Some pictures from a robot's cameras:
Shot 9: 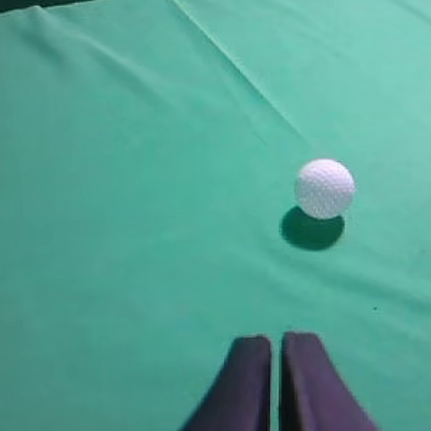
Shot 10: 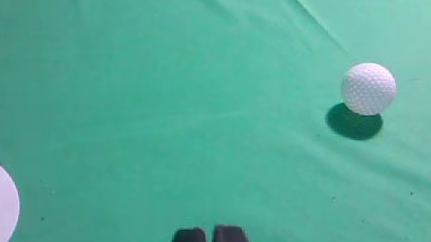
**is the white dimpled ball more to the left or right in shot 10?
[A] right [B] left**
[A] right

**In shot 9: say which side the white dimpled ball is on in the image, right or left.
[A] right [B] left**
[A] right

